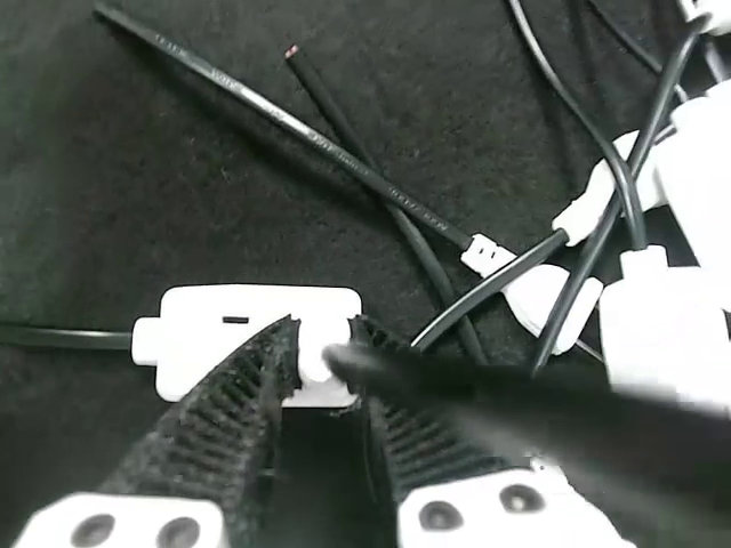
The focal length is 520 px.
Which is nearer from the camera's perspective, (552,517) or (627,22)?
(552,517)

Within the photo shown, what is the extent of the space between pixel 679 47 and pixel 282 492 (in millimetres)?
165

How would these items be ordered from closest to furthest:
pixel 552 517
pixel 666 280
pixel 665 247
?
pixel 552 517, pixel 666 280, pixel 665 247

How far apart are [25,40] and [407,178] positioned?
0.380 ft

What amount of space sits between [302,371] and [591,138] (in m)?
0.116

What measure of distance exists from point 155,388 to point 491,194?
111 millimetres

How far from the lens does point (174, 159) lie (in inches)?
5.81

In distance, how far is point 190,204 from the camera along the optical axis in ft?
0.481

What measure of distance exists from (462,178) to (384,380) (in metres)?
0.075

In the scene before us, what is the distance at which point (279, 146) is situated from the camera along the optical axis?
15.2cm

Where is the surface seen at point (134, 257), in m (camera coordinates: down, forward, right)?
(-0.003, 0.143, -0.062)

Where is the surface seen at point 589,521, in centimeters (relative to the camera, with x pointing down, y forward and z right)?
(3.5, 7.2, 3.2)

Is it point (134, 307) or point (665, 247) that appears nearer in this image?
point (134, 307)

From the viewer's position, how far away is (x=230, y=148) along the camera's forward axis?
0.492ft

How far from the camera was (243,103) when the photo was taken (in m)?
0.143

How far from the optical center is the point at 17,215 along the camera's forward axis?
0.462 ft

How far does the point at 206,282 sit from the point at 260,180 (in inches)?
1.30

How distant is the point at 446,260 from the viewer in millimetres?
154

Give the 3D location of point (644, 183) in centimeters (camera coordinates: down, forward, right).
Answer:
(-2.3, 14.4, 7.9)

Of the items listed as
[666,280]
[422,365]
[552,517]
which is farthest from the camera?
[666,280]

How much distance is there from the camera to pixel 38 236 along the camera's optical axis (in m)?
0.141

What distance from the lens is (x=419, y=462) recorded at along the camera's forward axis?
87 mm

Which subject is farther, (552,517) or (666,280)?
(666,280)
